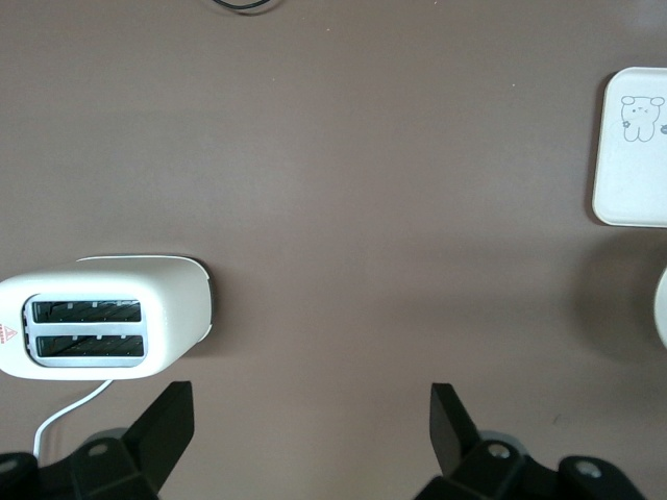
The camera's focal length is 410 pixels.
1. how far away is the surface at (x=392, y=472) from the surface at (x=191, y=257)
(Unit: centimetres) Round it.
about 47 cm
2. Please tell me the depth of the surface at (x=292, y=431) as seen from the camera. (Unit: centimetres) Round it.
about 64 cm
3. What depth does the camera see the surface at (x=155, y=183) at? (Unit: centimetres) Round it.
about 60 cm
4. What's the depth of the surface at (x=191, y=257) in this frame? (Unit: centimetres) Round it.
about 61 cm
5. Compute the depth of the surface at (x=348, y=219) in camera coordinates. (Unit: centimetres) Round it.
about 60 cm
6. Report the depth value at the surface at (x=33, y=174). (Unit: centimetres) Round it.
about 61 cm
